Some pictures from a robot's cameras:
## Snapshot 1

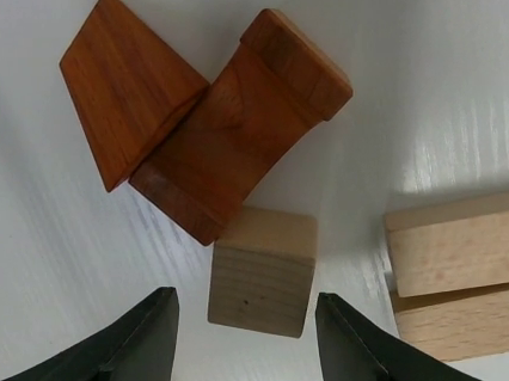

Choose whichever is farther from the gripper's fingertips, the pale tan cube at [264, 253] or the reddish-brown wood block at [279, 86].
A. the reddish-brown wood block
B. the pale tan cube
A.
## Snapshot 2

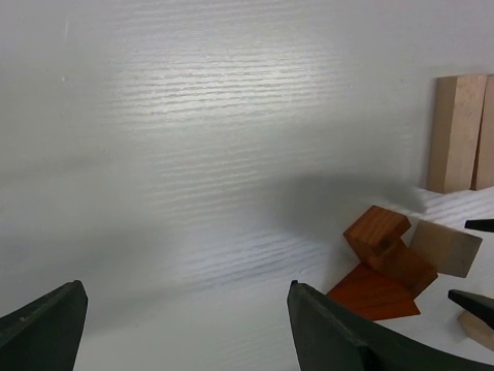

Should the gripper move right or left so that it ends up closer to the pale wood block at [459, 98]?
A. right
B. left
A.
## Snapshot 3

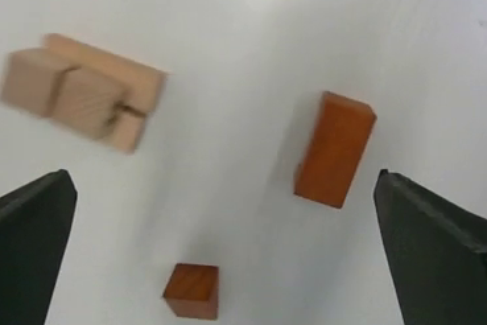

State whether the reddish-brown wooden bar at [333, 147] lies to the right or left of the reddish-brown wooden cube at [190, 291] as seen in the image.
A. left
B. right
B.
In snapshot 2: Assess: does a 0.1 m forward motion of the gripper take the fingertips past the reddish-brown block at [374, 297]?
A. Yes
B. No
A.
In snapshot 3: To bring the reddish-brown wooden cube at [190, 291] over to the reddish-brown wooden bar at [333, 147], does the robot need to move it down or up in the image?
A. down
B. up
B.
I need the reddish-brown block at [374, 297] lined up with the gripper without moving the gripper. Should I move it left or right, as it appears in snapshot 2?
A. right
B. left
B.
